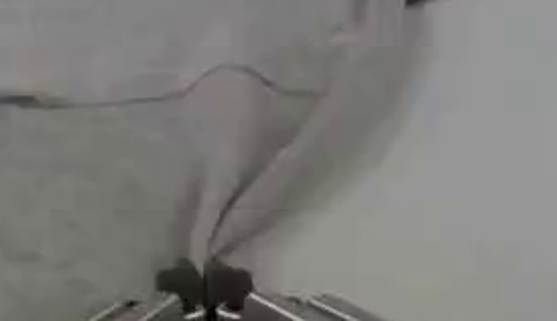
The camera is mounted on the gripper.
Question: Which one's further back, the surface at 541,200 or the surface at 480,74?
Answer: the surface at 480,74

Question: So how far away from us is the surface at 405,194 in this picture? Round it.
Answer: 25 centimetres

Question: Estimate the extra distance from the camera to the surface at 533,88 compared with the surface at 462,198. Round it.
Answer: 5 centimetres

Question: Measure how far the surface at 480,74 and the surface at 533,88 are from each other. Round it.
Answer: 2 centimetres

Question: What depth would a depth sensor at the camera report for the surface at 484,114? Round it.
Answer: 29 centimetres

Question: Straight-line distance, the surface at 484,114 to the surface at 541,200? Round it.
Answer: 5 centimetres

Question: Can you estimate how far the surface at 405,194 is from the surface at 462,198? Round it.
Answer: 2 centimetres

